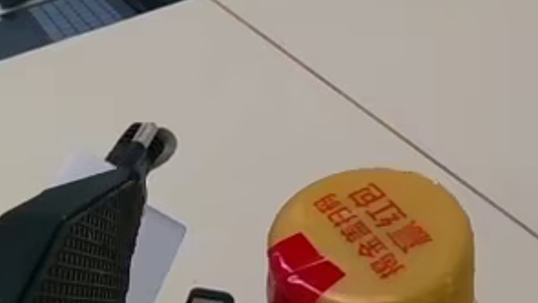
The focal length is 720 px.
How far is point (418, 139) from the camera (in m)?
0.413
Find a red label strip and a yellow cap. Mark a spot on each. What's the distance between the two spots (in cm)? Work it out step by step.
Red label strip: at (303, 272), depth ≈ 8.7 cm
Yellow cap: at (371, 249), depth ≈ 8.9 cm
Gap in the image plane ≈ 0.9 cm
Depth gap = 8.9 − 8.7 = 0.2 cm
Total distance = √(gap in the image plane² + depth gap²) = √(0.9² + 0.2²) = 0.9 cm
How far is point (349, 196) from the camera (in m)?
0.096
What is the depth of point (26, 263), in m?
0.069
